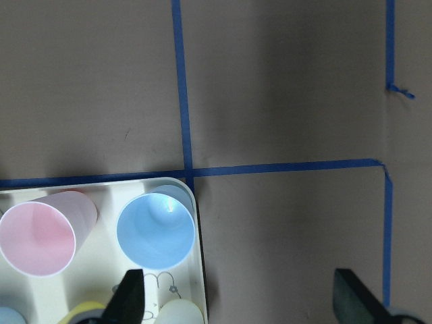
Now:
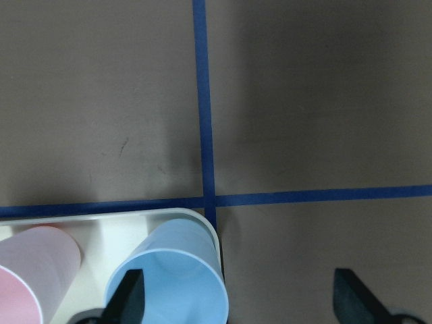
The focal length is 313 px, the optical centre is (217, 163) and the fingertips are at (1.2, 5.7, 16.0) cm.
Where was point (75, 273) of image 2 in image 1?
[93, 224]
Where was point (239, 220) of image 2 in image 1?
[210, 186]
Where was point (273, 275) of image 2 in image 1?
[237, 227]
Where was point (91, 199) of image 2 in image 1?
[104, 172]
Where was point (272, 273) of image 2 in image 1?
[236, 225]
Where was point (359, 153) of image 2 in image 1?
[296, 137]
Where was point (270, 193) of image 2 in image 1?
[232, 166]
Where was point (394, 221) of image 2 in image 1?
[324, 187]
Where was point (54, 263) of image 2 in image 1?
[81, 211]
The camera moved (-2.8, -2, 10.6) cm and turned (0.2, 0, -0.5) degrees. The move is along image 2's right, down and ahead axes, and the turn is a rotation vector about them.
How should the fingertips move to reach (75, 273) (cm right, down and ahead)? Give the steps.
Same point in image 1: (93, 224)
Lens distortion: small
Without the rotation = (93, 224) rotated by (-0.2, 0, 0.5) degrees = (92, 224)
Shift in y = 224 - 273 = -49 px
Pixels from centre = 224 - 163 = 61 px
Depth = (focal length * move down - pixels from centre * move ahead) / shift = (313 * (-2) - 61 * 10.6) / (-49) = (-626 - 646.6) / (-49) = -1272.6 / (-49) = 26.0 cm
Right of the camera = (x - centre x) * depth / focal length = (75 - 217) * 26.0 / 313 = -11.8 cm
Down from the camera = (y - centre y) * depth / focal length = (273 - 163) * 26.0 / 313 = 9.1 cm
From the fingertips = (right, down, depth) - fingertips = (-11.8, 9.1, 26.0) - (1.2, 5.7, 16.0) = (-13.0, 3.4, 10.0) cm
Between the fingers? no
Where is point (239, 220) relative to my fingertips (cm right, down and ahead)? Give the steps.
Same point in image 1: (210, 186)
Lens distortion: small
Without the rotation = (210, 186) rotated by (-0.2, 0, 0.5) degrees = (210, 187)
Shift in y = 187 - 220 = -33 px
Pixels from centre = 187 - 163 = 24 px
Depth = (focal length * move down - pixels from centre * move ahead) / shift = (313 * (-2) - 24 * 10.6) / (-33) = (-626 - 254.4) / (-33) = -880.4 / (-33) = 26.7 cm
Right of the camera = (x - centre x) * depth / focal length = (239 - 217) * 26.7 / 313 = 1.9 cm
Down from the camera = (y - centre y) * depth / focal length = (220 - 163) * 26.7 / 313 = 4.9 cm
From the fingertips = (right, down, depth) - fingertips = (1.9, 4.9, 26.7) - (1.2, 5.7, 16.0) = (0.7, -0.8, 10.7) cm
Between the fingers? no
